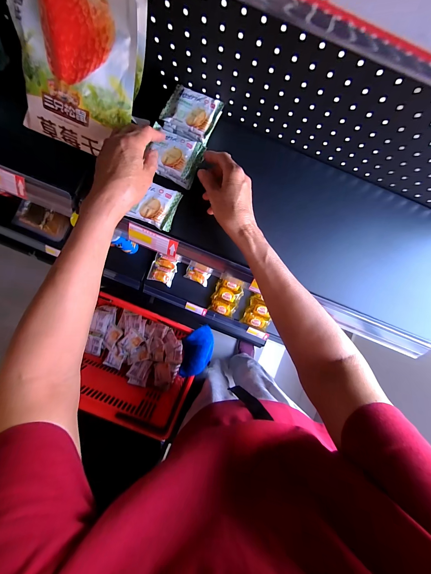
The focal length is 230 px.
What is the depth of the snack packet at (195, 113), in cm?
39.8
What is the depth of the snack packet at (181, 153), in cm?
39.7
